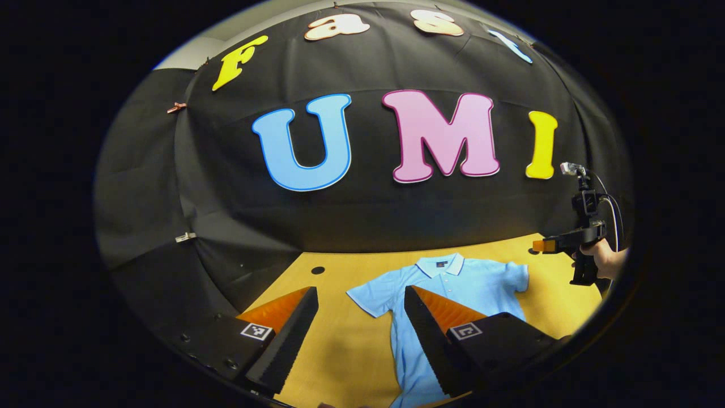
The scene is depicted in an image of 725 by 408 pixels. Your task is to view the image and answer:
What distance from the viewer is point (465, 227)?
58.5 cm

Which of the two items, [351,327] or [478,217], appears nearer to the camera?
[351,327]

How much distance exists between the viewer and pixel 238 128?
0.494 metres

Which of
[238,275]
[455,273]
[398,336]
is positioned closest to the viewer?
[398,336]

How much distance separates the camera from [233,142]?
517 millimetres

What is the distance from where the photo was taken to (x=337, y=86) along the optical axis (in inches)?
16.76

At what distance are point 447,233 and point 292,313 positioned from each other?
0.616 meters

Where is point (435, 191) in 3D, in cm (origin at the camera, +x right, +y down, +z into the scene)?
(21.2, -5.6, 53.1)

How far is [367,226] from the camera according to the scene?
2.048 feet

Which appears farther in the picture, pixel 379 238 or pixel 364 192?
pixel 379 238

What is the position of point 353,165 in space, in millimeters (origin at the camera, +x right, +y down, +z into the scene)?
(-39, -140, 517)

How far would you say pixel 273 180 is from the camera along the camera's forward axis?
0.555 metres

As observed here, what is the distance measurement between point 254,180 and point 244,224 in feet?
0.773

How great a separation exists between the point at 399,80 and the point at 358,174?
0.353 m

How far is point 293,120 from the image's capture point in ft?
1.557

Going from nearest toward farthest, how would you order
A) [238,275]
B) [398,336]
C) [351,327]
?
1. [398,336]
2. [351,327]
3. [238,275]

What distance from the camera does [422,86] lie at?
39.8 centimetres

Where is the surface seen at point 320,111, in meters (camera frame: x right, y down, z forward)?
(-0.135, -0.321, 0.456)

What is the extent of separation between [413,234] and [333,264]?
324 mm

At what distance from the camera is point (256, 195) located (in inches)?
23.19

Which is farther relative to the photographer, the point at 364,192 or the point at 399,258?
the point at 399,258

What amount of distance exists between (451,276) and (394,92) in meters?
0.647

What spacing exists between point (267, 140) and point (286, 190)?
206mm
